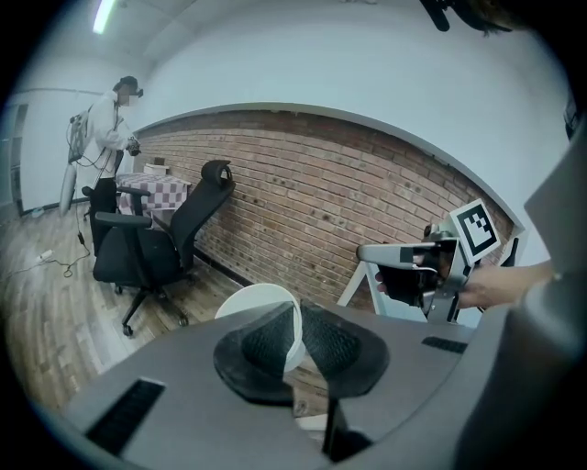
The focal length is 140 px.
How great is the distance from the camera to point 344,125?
0.672m

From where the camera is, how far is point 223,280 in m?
1.164

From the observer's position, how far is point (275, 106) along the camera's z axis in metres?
0.669

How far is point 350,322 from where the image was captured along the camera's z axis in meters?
0.066

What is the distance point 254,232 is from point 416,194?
3.627 ft

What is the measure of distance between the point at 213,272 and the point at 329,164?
1.350 m

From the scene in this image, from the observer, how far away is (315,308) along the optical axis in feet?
0.313

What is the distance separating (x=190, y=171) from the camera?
1.117 meters

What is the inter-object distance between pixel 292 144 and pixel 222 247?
1017 millimetres

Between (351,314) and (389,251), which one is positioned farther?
(389,251)

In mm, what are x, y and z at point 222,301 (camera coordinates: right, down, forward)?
(-577, 544, 962)

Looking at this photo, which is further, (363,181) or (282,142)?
(282,142)

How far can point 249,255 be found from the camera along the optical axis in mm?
1088

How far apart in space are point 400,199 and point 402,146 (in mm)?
314

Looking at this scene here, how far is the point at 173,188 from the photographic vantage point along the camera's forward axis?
3.199 ft

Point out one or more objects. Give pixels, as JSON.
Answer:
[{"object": "cup", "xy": [252, 303]}]

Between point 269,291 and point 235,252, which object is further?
point 235,252

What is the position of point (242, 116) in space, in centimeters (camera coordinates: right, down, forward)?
(-40.2, -89.6, 83.7)
